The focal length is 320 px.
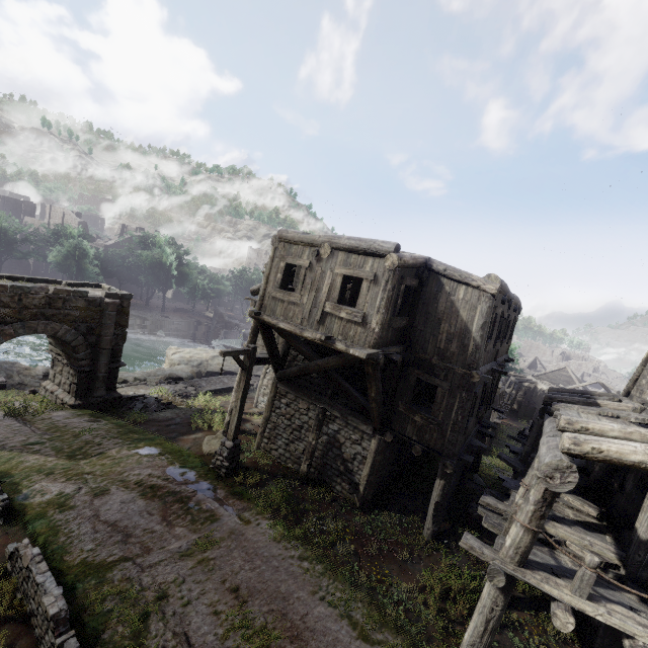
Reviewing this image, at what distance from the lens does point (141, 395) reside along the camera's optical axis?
18906mm

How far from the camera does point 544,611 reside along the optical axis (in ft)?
27.7

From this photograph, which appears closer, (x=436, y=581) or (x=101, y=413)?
(x=436, y=581)

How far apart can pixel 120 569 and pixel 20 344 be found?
106 ft

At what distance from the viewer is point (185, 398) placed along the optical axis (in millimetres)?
20750

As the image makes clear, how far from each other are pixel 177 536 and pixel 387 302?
321 inches

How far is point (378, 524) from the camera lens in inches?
410

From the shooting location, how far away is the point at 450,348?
10.1 metres

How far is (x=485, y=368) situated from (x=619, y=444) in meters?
5.08

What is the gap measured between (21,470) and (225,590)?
765cm

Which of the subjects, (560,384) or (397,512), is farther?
(560,384)

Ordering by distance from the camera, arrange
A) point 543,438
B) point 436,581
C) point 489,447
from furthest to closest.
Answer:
point 489,447 → point 436,581 → point 543,438

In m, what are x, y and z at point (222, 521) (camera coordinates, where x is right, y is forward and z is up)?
(-2.83, 9.01, -5.50)

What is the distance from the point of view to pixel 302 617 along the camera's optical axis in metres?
6.81

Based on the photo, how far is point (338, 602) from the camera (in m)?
7.17

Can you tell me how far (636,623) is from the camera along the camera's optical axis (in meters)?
5.17

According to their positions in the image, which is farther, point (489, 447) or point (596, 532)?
point (489, 447)

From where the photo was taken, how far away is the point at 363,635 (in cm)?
661

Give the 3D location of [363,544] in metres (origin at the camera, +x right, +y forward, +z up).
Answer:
(1.17, 9.48, -6.45)

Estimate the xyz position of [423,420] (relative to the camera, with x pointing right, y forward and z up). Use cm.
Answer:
(317, 1030, -308)

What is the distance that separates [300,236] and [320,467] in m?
8.42

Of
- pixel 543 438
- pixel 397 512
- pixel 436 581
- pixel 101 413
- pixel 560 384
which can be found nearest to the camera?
pixel 543 438

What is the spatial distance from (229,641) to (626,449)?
797 cm
